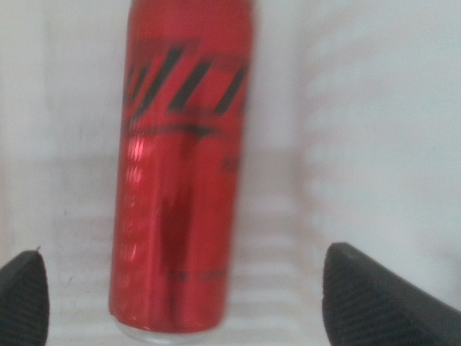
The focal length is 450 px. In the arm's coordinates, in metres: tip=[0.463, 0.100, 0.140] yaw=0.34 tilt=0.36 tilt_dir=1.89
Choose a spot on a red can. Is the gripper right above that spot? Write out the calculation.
Red can: pixel (179, 176)
Where the gripper would land: (181, 235)
Error right in the picture ≈ 0.000 m
Error up in the picture ≈ 0.023 m
Picture right, in the arm's axes = (cos(yaw), sin(yaw)) = (cos(0.34), sin(0.34)) = (0.943, 0.333)
Picture up, in the arm's axes = (-sin(yaw), cos(yaw)) = (-0.333, 0.943)
Move = error right × picture right + error up × picture up = 0.000 × (0.943, 0.333) + 0.023 × (-0.333, 0.943) = (-0.008, 0.022) m
New position = tip + move = (0.463, 0.100) + (-0.008, 0.022) = (0.455, 0.122) m
Distance to move = √((-0.008)² + 0.022²) = 0.023 m
Lined up (within 0.02 m)? 0.023 ≥ 0.02, so no
